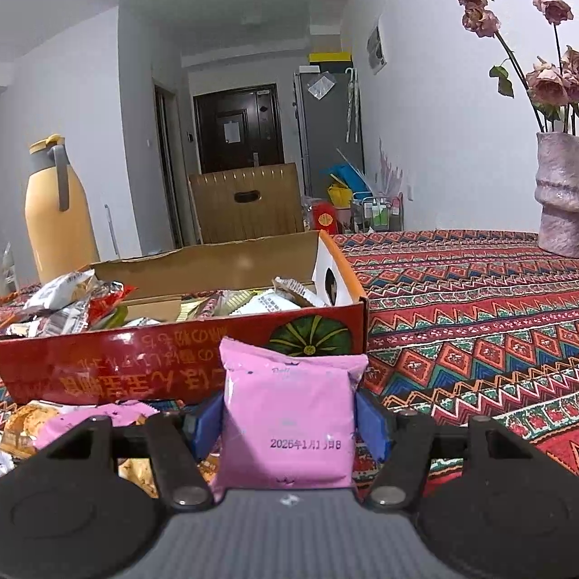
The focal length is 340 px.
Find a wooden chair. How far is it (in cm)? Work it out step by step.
Position in the image: (246, 202)
Opposite edges: (194, 210), (300, 196)
Size in the image = sqrt((300 - 194)^2 + (210 - 196)^2) = 107 px
Physical size ≈ 38.0 cm
Distance = focal length * physical size / size in the image = 340 * 38.0 / 107 = 120.7 cm
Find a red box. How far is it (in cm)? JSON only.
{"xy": [181, 356], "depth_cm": 21.4}
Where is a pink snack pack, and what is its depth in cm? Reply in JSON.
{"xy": [287, 412], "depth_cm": 12.3}
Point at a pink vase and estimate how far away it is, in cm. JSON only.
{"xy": [563, 193], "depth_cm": 43.5}
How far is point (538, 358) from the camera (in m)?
0.23
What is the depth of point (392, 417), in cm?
9.7
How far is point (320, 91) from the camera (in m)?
2.50
